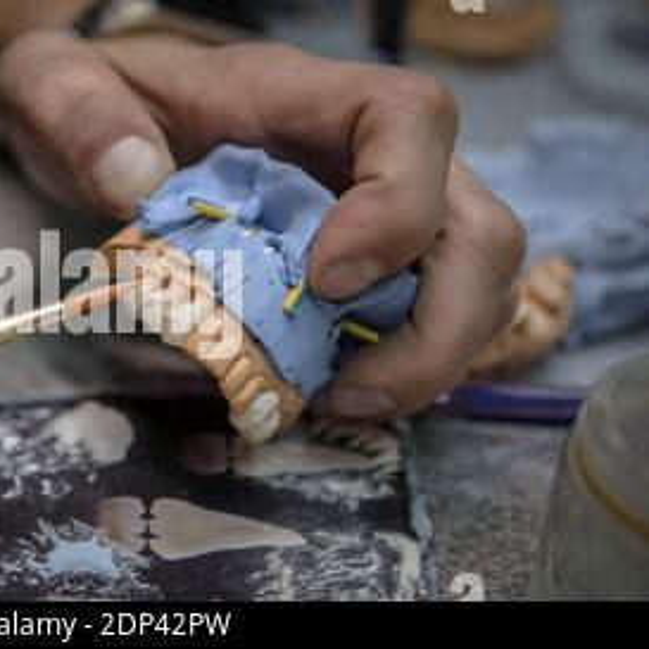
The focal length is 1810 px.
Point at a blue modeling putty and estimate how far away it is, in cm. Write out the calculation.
Pixel: (269, 257)
Opposite edges: (186, 169), (350, 343)
Size in the image = √((350 - 186)² + (343 - 169)²) = 239 px
Real size ≈ 5.4 cm
Distance = focal length · real size / size in the image = 1810 · 5.4 / 239 = 40.9 cm
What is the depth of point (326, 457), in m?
0.438
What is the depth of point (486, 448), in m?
0.461
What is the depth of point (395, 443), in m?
0.443
